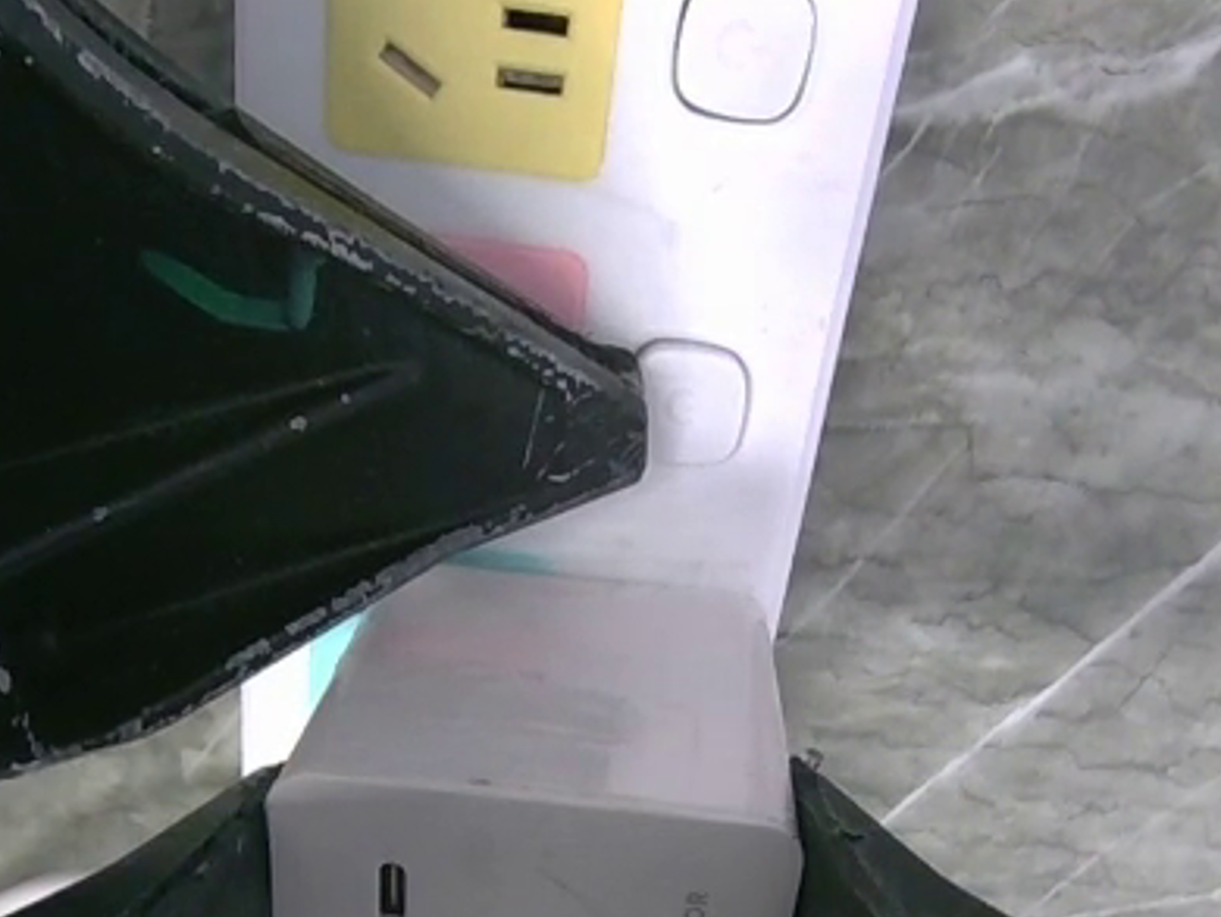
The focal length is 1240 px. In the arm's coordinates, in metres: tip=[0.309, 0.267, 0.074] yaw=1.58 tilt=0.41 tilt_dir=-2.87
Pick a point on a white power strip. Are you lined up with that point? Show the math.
White power strip: pixel (824, 151)
Going straight down, the gripper lands at: (533, 797)
Error right in the image ≈ 0.031 m
Error up in the image ≈ 0.070 m
Image right, in the arm's axes = (cos(yaw), sin(yaw)) = (cos(1.58), sin(1.58)) = (-0.009, 1.000)
Image up, in the arm's axes = (-sin(yaw), cos(yaw)) = (-1.000, -0.009)
Move = error right × image right + error up × image up = 0.031 × (-0.009, 1.000) + 0.070 × (-1.000, -0.009) = (-0.070, 0.030) m
Target = tip + move = (0.309, 0.267) + (-0.070, 0.030) = (0.239, 0.297) m
Length of the move = √((-0.070)² + 0.030²) = 0.076 m
Lined up (within 0.02 m)? 0.076 ≥ 0.02, so no
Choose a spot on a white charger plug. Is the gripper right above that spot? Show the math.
White charger plug: pixel (540, 805)
Going straight down, the gripper lands at: (533, 797)
Error right in the image ≈ 0.004 m
Error up in the image ≈ 0.014 m
Image right, in the arm's axes = (cos(yaw), sin(yaw)) = (cos(1.58), sin(1.58)) = (-0.009, 1.000)
Image up, in the arm's axes = (-sin(yaw), cos(yaw)) = (-1.000, -0.009)
Move = error right × image right + error up × image up = 0.004 × (-0.009, 1.000) + 0.014 × (-1.000, -0.009) = (-0.014, 0.004) m
Target = tip + move = (0.309, 0.267) + (-0.014, 0.004) = (0.295, 0.271) m
Length of the move = √((-0.014)² + 0.004²) = 0.015 m
Lined up (within 0.02 m)? 0.015 < 0.02, so yes
